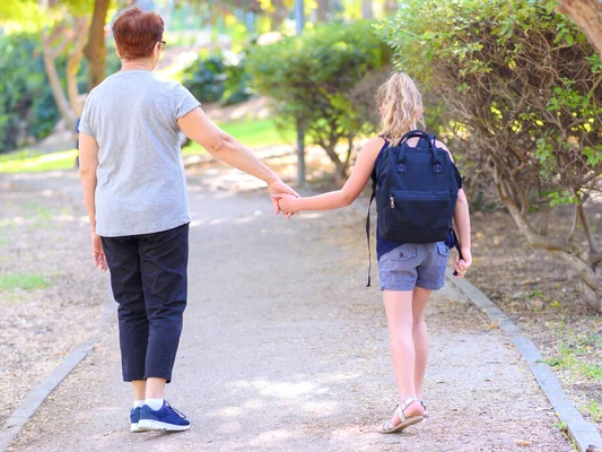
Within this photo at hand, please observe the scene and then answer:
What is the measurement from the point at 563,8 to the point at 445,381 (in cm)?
262

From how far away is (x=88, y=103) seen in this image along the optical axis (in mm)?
4542

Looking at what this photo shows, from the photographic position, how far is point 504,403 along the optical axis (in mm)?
4997

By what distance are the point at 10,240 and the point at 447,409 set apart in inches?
324

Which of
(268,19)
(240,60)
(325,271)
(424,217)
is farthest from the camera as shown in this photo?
(268,19)

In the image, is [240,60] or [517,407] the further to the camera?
[240,60]

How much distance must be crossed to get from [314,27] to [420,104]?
37.1 ft

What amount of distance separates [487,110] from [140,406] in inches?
139

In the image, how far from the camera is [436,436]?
4.47 metres

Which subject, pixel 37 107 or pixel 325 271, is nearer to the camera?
pixel 325 271

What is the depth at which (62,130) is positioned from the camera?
34186 millimetres

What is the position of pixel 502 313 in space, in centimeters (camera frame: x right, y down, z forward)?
(154, 67, 710)

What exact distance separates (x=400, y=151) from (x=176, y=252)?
1209mm

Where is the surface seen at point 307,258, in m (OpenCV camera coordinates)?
(0.07, 0.35, 10.03)

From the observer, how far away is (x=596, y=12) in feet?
11.3

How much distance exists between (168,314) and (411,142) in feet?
4.79

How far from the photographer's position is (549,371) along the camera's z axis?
552 cm

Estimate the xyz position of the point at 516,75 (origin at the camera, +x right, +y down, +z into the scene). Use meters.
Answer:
(1.51, -1.06, 6.50)

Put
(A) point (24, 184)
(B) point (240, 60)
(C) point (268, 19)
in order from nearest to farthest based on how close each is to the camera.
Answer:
1. (A) point (24, 184)
2. (B) point (240, 60)
3. (C) point (268, 19)

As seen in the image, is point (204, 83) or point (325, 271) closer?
point (325, 271)

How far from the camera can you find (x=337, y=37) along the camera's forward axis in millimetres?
13722

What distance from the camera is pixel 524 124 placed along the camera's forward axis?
6835 mm

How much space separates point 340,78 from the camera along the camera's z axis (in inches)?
549
